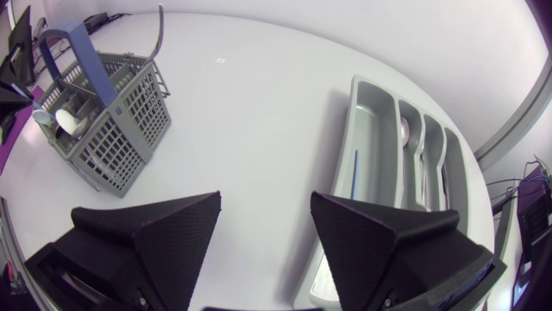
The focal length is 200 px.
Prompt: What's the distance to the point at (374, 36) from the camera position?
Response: about 448mm

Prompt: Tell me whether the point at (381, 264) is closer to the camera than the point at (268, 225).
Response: yes

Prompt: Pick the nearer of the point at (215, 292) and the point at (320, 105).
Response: the point at (215, 292)

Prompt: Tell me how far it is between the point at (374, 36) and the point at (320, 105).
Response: about 351mm

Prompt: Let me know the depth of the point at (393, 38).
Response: about 422mm

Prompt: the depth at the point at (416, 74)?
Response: about 468mm

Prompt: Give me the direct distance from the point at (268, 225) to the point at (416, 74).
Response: about 627mm

